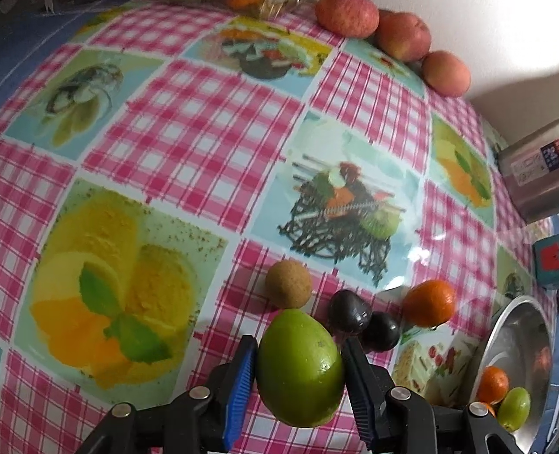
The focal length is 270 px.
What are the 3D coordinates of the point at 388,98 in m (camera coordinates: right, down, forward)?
(0.110, -0.141, 0.244)

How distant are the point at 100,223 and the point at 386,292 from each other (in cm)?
19.2

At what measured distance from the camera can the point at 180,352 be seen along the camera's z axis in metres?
0.126

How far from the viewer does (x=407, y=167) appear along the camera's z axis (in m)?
0.217

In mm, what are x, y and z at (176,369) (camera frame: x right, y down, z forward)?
(-57, 74, 122)

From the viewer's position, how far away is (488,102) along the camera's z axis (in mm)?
315

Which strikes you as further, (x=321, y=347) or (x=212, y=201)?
(x=212, y=201)

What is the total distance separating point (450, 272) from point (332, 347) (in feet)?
0.519

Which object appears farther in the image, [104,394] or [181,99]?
[181,99]

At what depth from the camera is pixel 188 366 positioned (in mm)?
124

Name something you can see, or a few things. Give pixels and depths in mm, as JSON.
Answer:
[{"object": "green fruit", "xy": [301, 368], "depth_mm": 90}, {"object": "orange", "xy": [429, 303], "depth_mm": 144}]

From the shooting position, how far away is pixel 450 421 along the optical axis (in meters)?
0.053

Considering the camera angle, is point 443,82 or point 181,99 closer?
point 181,99

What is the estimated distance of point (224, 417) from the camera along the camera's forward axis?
2.44 inches

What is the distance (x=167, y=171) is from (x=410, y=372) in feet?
0.714

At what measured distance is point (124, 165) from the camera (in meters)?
0.151

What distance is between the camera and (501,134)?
344 mm

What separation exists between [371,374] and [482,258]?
8.86 inches
